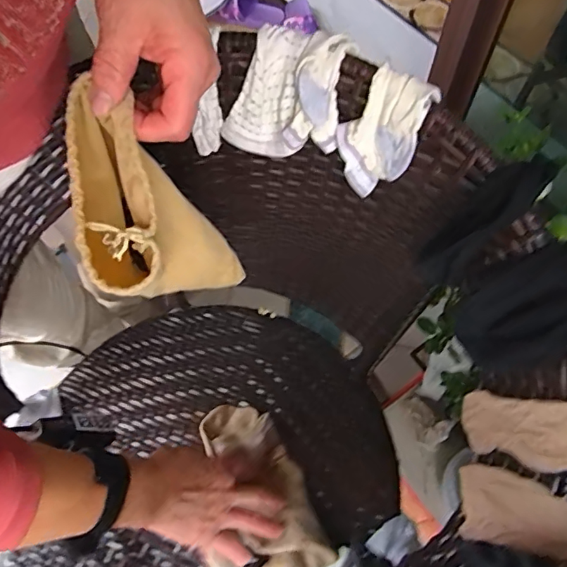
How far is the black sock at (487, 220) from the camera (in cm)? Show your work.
Edge pixels: (543, 157), (423, 279)
True size ≈ 13.8 cm
Size in pixels = √((543 − 423)² + (279 − 157)²) = 171 px
Focal length ≈ 480 px
Distance = focal length × true size / size in pixels = 480 × 13.8 / 171 = 38.7 cm
